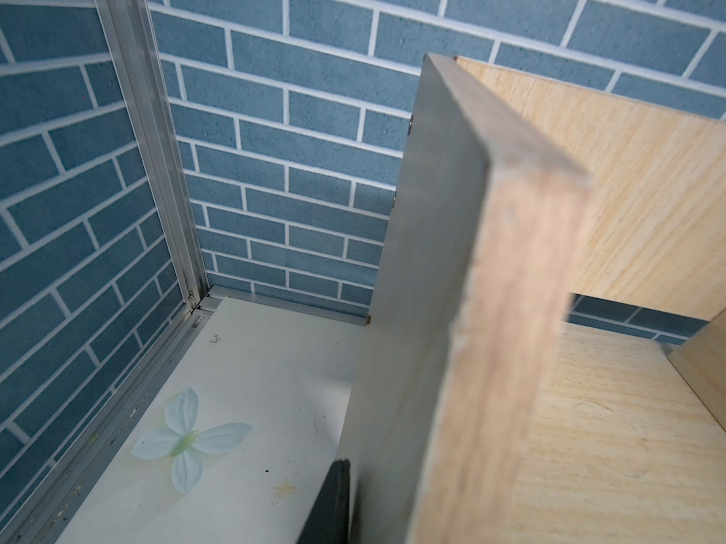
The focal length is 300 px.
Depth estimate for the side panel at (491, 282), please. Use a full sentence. In this image, the depth of the side panel at (491, 282) is roughly 4.3 cm.
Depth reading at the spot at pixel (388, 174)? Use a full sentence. Seen from the camera, the spot at pixel (388, 174) lies at a depth of 39.7 cm.
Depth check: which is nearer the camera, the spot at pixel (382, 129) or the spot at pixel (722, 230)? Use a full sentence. Of the spot at pixel (382, 129) and the spot at pixel (722, 230), the one in front from the camera's view is the spot at pixel (722, 230).
